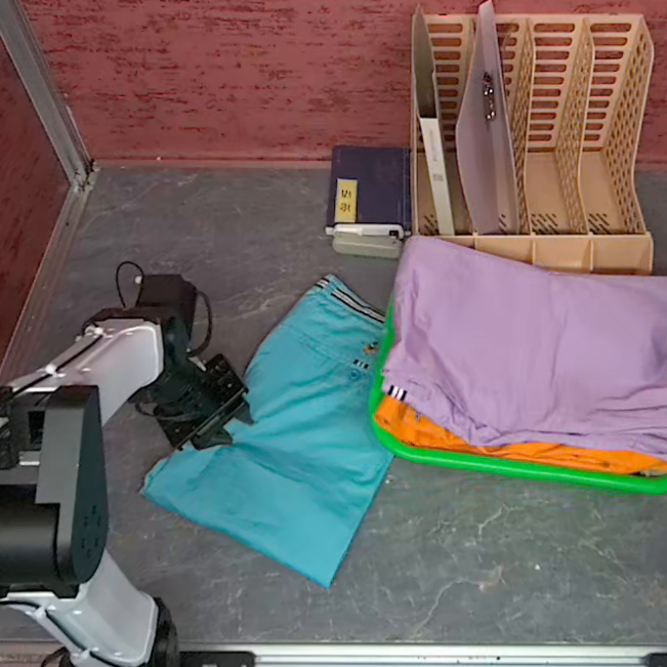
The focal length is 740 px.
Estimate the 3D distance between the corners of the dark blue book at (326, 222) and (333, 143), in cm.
15.4
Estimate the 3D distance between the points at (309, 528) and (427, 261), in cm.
33.7
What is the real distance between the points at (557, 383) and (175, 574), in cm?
48.6
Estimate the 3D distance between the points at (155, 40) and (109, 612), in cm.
78.1
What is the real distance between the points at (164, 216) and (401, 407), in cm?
55.7
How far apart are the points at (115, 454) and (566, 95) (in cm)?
81.4
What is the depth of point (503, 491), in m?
0.893
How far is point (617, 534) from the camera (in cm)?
86.4
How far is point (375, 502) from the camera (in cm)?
87.2
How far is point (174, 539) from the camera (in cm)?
86.0
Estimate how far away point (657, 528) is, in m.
0.868
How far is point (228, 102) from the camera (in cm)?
117.0
